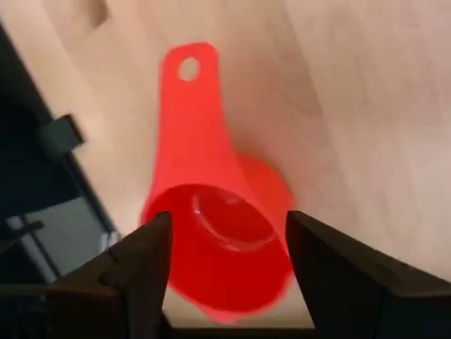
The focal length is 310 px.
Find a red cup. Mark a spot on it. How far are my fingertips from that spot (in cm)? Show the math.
Where the fingertips would meet: pixel (228, 223), depth ≈ 10.9 cm
Red cup: pixel (214, 255), depth ≈ 20.1 cm
Ahead = object depth - fingertip depth = 20.1 - 10.9 = 9.2 cm
Right of the fingertips ≈ 0.0 cm
Down from the fingertips ≈ 3.7 cm
Straight-line distance = √(ahead² + right² + down²) = √(9.2² + 0.0² + 3.7²) = 9.9 cm
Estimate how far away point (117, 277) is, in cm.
6.2
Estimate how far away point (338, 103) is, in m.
0.158
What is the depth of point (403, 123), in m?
0.149
